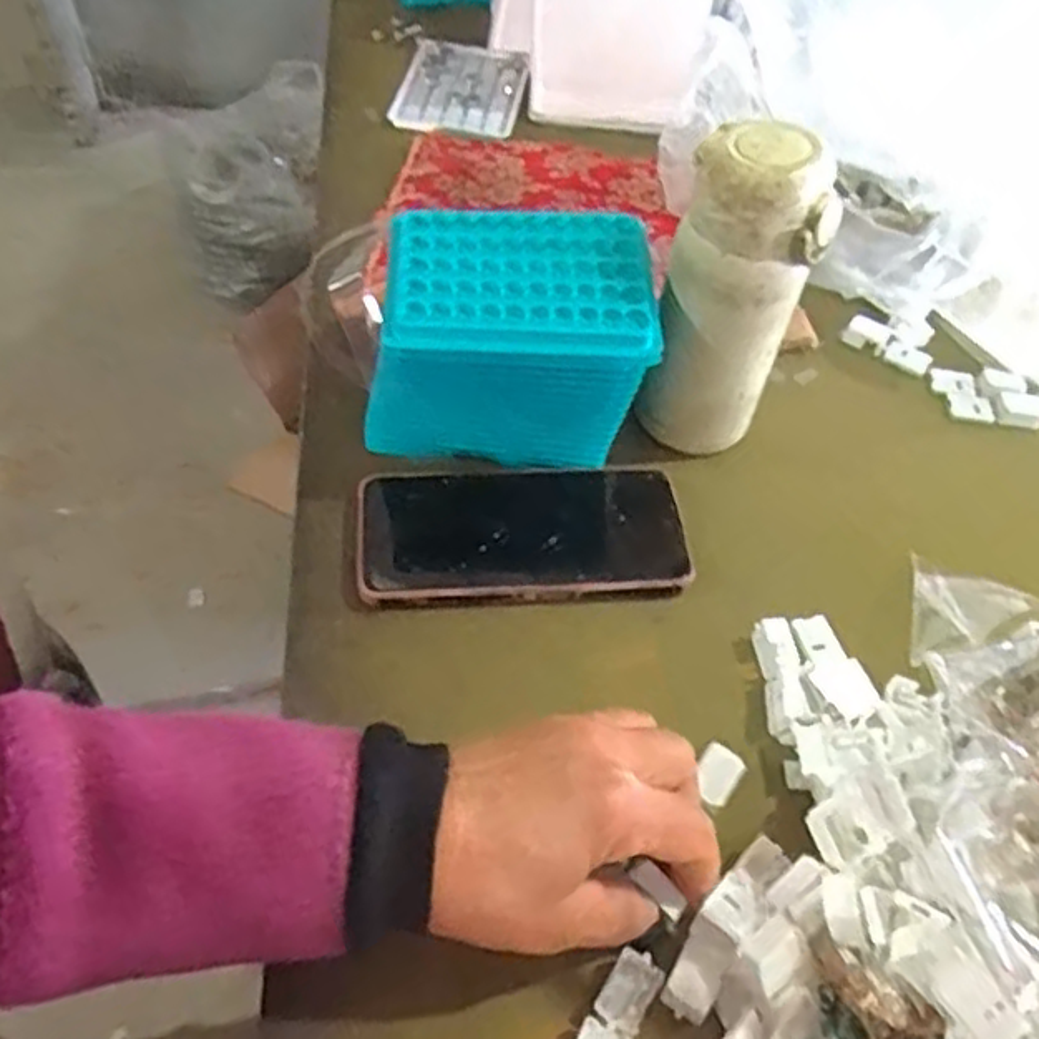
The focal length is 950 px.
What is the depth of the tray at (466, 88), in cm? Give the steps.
Endpoints: (401, 82), (522, 101)
Physical span ~ 9.9 cm
Apparent span = sqrt((522 - 401)**2 + (101 - 82)**2) = 122 px
Distance from the camera = focal length * physical span / apparent span = 950 * 9.9 / 122 = 77.1 cm
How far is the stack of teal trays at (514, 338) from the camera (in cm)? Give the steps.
Endpoints: (377, 340), (663, 338)
Physical span ~ 14.9 cm
Apparent span = sqrt((663 - 377)**2 + (340 - 338)**2) = 286 px
Distance from the camera = focal length * physical span / apparent span = 950 * 14.9 / 286 = 49.5 cm
